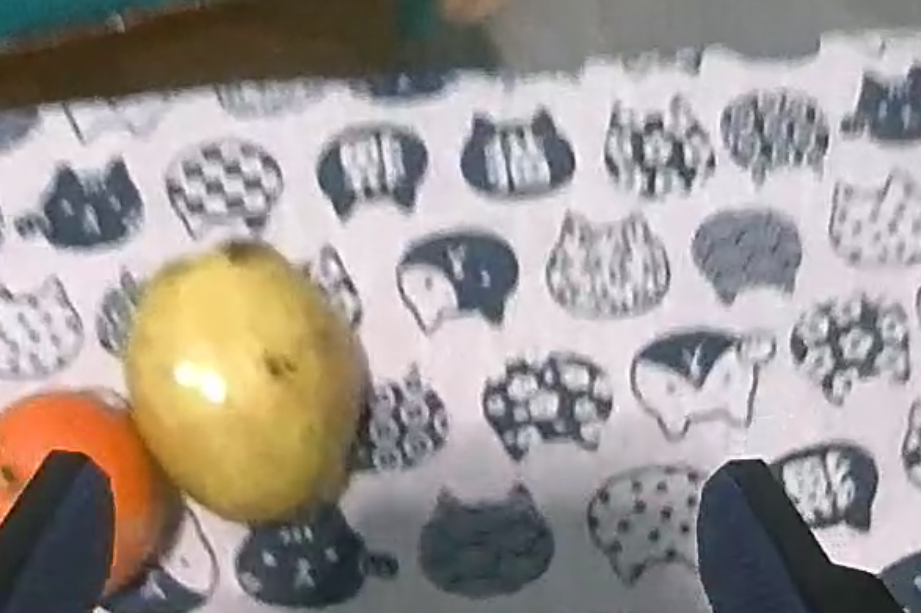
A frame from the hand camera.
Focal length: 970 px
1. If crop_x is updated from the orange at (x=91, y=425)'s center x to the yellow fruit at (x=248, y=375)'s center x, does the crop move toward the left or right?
right
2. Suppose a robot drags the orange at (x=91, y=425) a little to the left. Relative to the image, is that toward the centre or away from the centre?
away from the centre
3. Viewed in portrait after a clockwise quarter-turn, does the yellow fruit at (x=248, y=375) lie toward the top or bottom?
top
